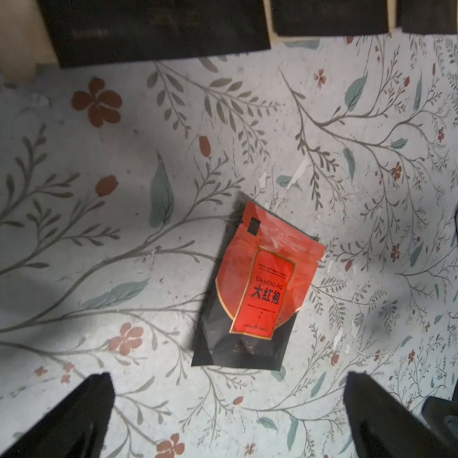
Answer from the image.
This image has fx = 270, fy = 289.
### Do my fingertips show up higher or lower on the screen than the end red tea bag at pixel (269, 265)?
lower

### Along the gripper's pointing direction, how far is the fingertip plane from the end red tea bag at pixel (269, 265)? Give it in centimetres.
7.7 cm

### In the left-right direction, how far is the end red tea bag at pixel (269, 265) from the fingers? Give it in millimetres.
right by 27 mm

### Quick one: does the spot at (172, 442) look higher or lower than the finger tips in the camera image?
lower

